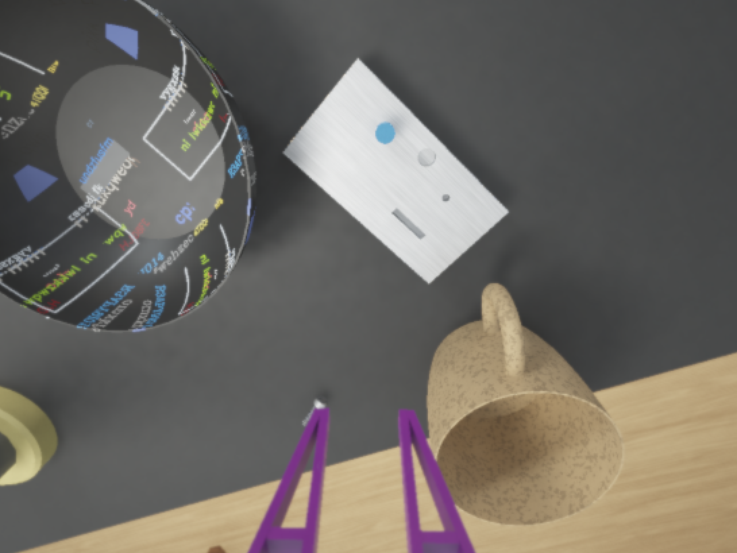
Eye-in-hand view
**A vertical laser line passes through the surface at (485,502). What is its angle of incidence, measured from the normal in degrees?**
89

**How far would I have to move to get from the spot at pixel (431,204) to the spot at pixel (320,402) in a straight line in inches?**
6.6

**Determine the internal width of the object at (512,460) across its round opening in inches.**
3.7

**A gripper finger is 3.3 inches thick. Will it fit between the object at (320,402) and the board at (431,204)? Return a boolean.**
true

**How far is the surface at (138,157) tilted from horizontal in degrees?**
0

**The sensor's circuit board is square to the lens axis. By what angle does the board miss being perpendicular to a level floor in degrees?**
66

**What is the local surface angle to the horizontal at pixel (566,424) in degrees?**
84

